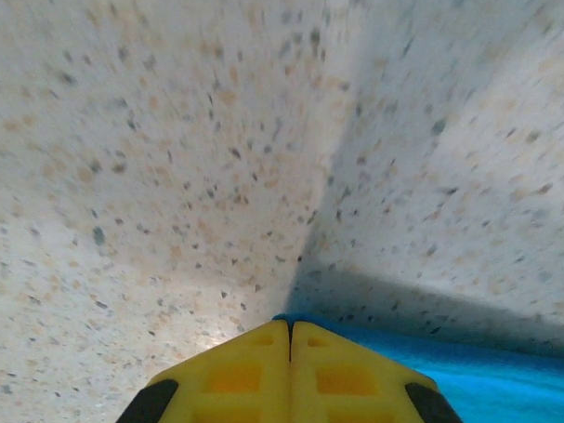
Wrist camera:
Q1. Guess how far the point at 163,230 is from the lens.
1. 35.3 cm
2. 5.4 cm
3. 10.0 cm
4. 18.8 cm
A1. 3

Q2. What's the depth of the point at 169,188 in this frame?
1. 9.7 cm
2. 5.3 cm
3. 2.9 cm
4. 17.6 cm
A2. 1

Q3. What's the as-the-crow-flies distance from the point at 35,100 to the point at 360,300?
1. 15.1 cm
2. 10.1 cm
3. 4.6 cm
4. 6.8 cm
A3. 2

